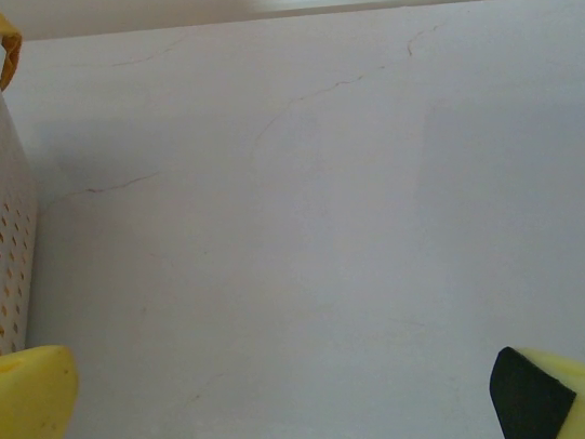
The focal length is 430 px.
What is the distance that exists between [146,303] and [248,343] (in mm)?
59

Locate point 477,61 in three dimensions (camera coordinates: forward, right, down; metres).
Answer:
(0.307, 0.133, -0.114)

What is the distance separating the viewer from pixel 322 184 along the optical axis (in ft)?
0.82

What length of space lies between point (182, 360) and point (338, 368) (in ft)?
0.23

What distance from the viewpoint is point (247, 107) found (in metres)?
0.31

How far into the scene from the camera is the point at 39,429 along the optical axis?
0.264 feet

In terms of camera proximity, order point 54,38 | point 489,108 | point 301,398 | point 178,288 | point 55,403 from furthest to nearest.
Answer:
point 54,38 → point 489,108 → point 178,288 → point 301,398 → point 55,403

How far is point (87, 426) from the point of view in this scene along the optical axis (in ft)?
0.57

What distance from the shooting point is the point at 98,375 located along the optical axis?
0.621 feet

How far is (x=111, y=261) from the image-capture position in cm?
23.3

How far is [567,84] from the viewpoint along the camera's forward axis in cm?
27.0

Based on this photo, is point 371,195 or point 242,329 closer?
point 242,329

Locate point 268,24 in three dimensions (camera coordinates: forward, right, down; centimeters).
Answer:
(39.8, -2.3, -18.4)

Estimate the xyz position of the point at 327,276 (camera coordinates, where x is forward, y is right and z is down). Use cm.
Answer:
(20.7, 1.7, 2.8)

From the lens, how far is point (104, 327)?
0.21 meters

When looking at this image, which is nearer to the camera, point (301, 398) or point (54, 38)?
point (301, 398)

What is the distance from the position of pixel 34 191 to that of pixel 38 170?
4.1 centimetres

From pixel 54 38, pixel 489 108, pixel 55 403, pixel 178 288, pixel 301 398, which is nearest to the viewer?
pixel 55 403

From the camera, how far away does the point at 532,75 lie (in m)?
0.28

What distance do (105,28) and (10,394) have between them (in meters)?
0.48

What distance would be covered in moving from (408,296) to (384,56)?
0.21 meters

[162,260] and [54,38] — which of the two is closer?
[162,260]

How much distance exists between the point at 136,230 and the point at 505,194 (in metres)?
0.20
